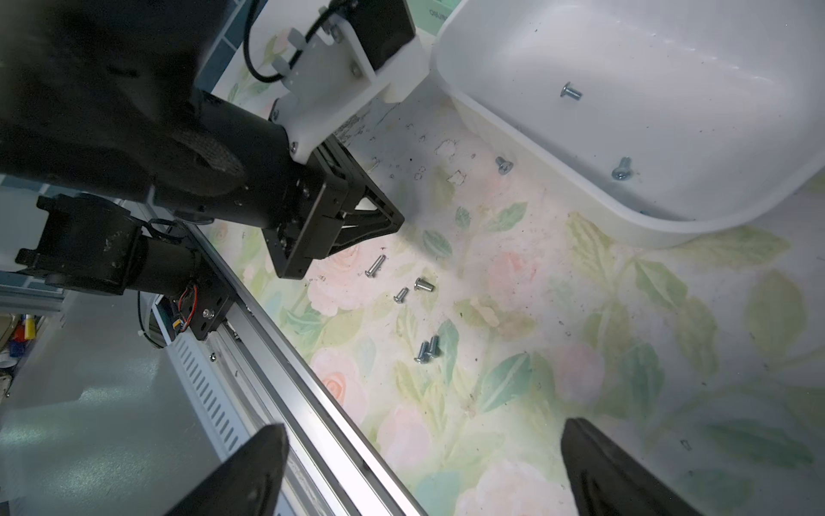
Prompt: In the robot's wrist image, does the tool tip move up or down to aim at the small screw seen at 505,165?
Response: up

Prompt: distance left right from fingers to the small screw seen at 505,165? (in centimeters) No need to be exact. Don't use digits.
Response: right by eight centimetres

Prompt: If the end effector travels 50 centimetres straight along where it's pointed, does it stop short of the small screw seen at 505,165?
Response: no

